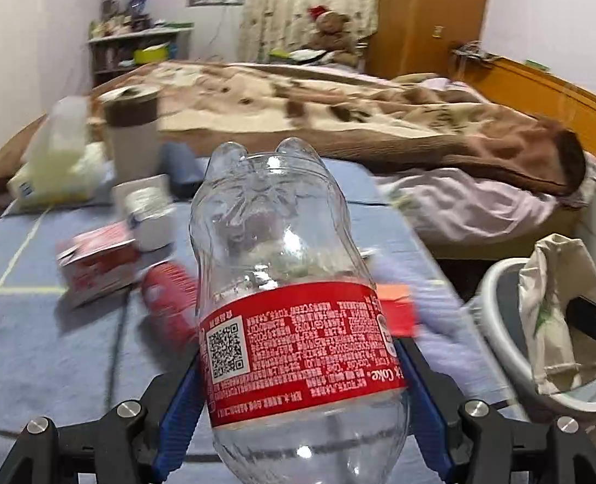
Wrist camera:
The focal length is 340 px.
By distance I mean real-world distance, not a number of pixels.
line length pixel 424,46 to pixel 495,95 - 0.6 meters
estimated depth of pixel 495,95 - 1.6 meters
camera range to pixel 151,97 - 0.4 meters
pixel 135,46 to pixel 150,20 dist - 0.3 meters
